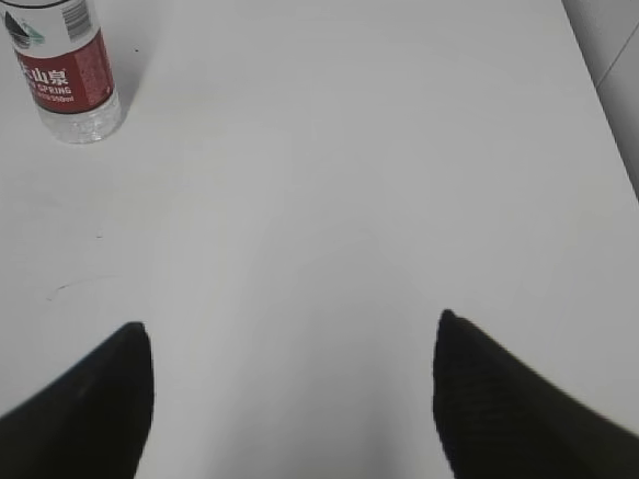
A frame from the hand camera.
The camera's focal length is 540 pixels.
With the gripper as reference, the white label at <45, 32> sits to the left.
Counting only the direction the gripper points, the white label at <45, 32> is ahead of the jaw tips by 0.28 m.
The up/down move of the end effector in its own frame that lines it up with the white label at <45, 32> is 0.05 m up.
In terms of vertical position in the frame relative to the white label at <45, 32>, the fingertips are further down.
